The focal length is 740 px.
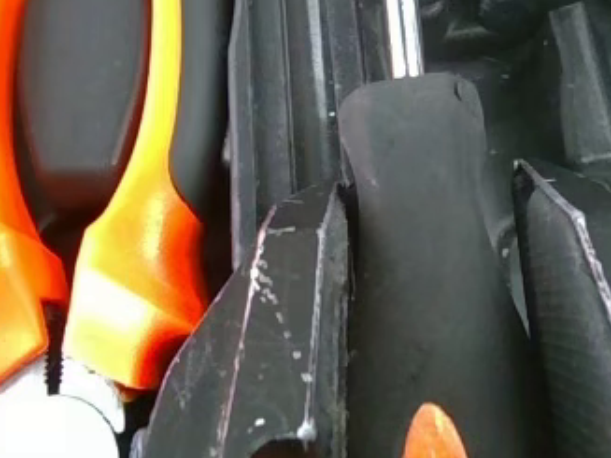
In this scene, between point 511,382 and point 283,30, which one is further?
point 283,30

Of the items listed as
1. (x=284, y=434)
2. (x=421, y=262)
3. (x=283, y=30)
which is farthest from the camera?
(x=283, y=30)

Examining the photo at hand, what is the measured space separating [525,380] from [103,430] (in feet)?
0.17

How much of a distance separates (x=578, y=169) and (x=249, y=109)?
1.92 inches

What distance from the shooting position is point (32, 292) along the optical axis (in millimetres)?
102

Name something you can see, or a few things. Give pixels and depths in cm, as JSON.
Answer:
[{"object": "black-and-orange screwdriver", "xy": [412, 333], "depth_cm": 7.9}]

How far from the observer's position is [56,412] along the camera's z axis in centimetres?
9.5

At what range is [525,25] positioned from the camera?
0.12 m

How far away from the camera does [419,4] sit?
11.1 centimetres

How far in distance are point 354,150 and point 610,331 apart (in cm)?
3.9

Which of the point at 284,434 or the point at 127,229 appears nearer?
the point at 284,434

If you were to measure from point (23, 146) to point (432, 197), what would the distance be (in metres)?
0.07

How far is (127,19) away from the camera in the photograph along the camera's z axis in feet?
0.39

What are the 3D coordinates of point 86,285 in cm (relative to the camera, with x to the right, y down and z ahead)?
(-2.8, 0.7, 9.8)

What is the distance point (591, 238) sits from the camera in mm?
72

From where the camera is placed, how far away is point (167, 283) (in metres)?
0.10

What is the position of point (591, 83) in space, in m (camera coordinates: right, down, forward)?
(0.043, -0.022, 0.108)

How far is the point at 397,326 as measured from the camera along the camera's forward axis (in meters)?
0.08
